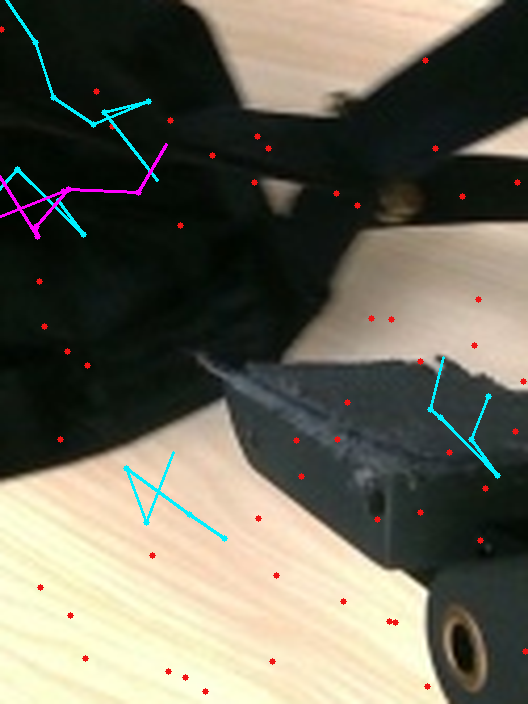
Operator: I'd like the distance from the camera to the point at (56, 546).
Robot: 15.0 inches
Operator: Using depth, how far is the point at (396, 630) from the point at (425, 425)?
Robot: 9.4 inches
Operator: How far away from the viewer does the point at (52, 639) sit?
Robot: 15.4 inches
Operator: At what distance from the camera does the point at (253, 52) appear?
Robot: 11.7 inches
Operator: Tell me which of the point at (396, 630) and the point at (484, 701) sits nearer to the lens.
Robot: the point at (484, 701)
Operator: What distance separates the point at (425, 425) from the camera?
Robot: 3.2 inches
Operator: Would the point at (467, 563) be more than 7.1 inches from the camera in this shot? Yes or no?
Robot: no
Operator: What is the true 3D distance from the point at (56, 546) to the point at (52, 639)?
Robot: 1.5 inches
